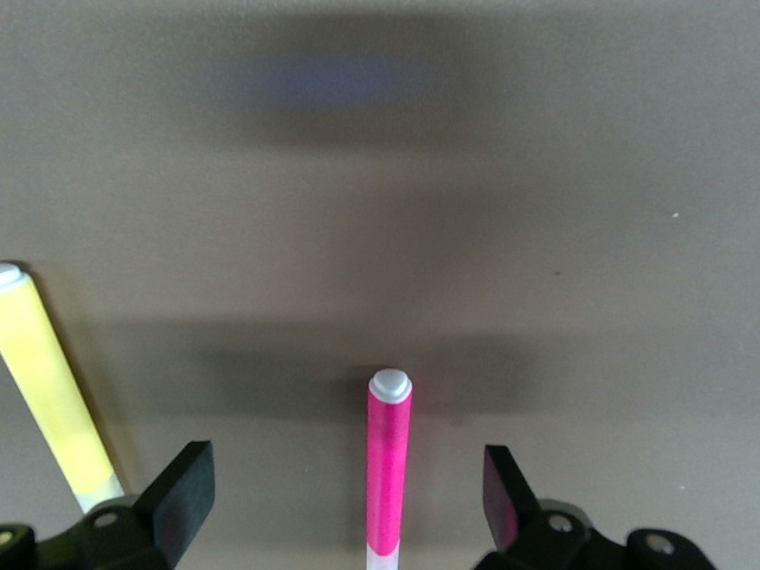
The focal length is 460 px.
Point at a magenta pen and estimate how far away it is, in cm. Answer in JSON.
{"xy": [388, 469], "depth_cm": 17.9}
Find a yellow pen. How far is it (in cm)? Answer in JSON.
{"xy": [54, 398], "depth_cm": 16.3}
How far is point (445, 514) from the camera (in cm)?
21.0
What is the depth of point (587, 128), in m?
0.129
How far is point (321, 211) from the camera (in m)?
0.140
